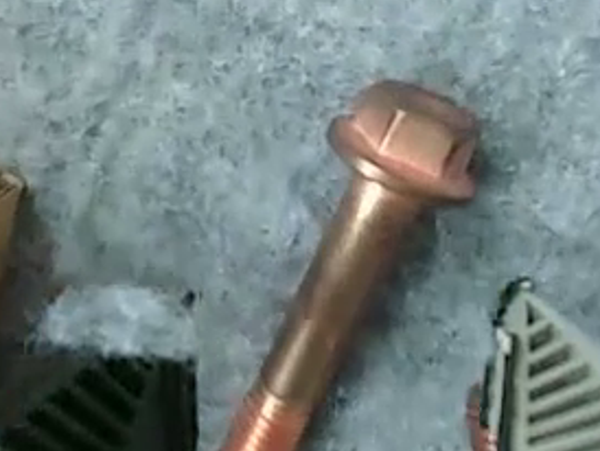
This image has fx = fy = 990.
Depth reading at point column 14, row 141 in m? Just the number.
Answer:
0.141
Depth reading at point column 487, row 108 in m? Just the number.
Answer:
0.132
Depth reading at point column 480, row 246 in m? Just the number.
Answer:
0.138
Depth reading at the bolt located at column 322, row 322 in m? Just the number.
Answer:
0.132
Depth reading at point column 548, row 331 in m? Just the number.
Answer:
0.123
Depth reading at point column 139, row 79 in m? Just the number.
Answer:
0.137
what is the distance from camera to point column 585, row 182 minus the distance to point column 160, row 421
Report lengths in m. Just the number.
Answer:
0.021
